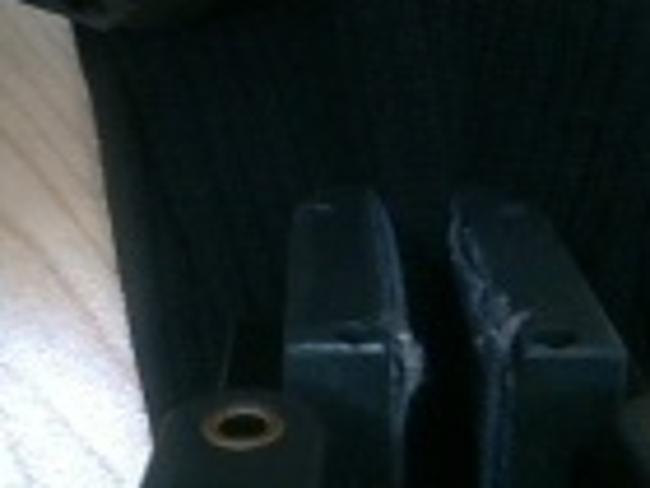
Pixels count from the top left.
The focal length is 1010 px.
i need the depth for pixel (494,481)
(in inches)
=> 3.1
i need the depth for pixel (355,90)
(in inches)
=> 3.9
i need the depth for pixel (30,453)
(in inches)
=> 4.7
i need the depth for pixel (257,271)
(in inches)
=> 3.9
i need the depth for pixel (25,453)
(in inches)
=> 4.7
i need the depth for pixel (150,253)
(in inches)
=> 3.9
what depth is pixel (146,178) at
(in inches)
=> 4.0
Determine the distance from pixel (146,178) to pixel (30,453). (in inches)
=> 1.5
